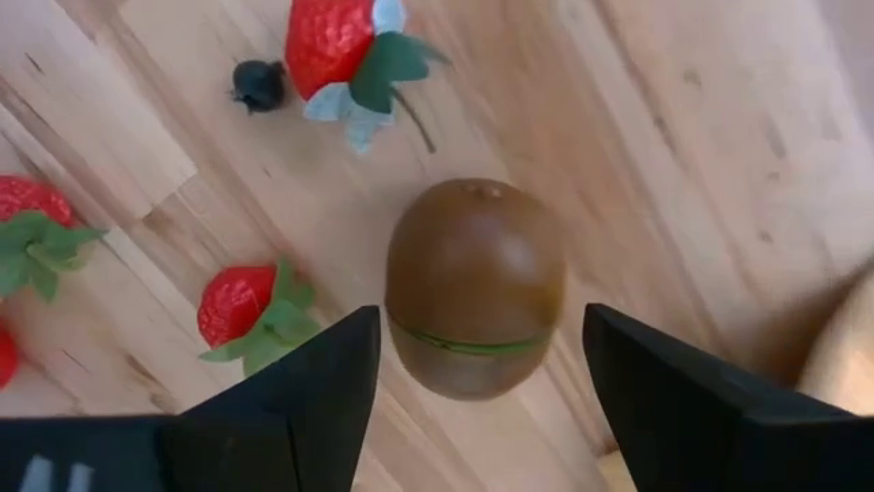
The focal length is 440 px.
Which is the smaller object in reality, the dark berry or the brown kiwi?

The dark berry.

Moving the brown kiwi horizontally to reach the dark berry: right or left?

Left.

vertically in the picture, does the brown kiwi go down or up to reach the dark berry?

Up.

